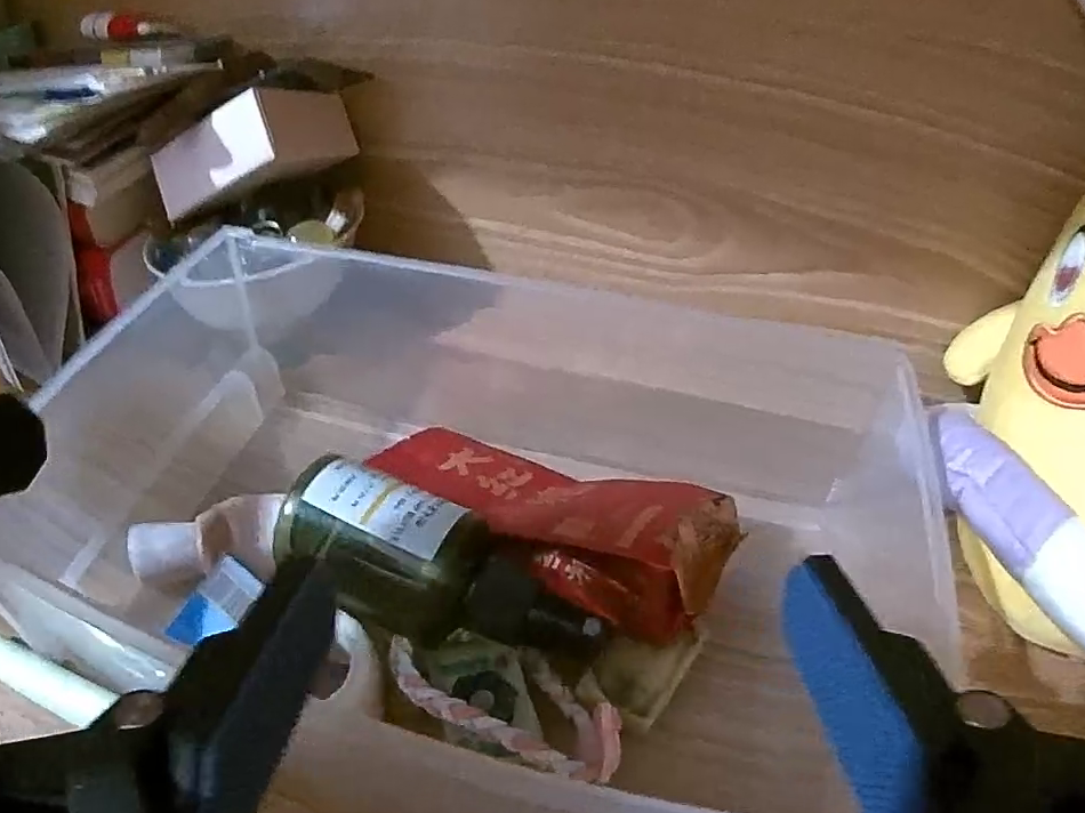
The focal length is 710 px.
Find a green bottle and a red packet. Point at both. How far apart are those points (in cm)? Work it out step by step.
Green bottle: at (418, 569), depth ≈ 17.5 cm
Red packet: at (659, 538), depth ≈ 19.4 cm
Difference across the image ≈ 6.5 cm
Depth difference = 19.4 - 17.5 = 1.9 cm
Straight-line distance = √(difference across the image² + depth difference²) = √(6.5² + 1.9²) = 6.8 cm
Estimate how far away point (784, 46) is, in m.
0.24
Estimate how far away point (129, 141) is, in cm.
27.1
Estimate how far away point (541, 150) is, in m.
0.30
